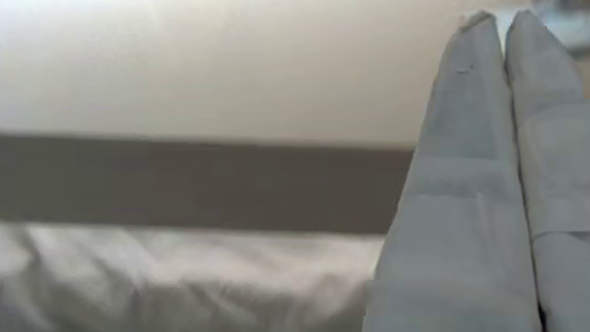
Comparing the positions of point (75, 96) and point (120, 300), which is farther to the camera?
point (120, 300)

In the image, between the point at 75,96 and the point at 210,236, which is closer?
the point at 75,96

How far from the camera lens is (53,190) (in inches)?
24.48

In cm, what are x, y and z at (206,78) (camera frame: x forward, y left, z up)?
(62.4, 7.0, 7.2)

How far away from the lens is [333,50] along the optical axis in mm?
641

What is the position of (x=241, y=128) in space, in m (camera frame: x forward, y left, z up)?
(0.565, 0.037, 0.028)

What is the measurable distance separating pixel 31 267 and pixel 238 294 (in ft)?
0.807

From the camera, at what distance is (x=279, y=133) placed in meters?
0.557

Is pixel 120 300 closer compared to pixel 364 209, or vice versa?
pixel 364 209

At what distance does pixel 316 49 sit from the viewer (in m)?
0.644

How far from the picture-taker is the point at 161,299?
35.27 inches

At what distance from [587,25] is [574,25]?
0.012m

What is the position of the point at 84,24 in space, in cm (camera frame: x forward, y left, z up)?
(71.9, 19.0, 13.2)

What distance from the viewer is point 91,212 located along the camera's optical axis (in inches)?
24.95

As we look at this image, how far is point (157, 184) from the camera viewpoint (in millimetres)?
598

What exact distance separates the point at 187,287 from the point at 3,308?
8.34 inches

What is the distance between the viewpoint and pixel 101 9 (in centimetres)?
74.2

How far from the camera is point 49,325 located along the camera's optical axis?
935 mm

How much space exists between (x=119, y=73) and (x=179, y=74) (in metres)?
0.049

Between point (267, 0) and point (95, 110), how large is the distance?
0.689 ft

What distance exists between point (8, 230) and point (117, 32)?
0.372 metres
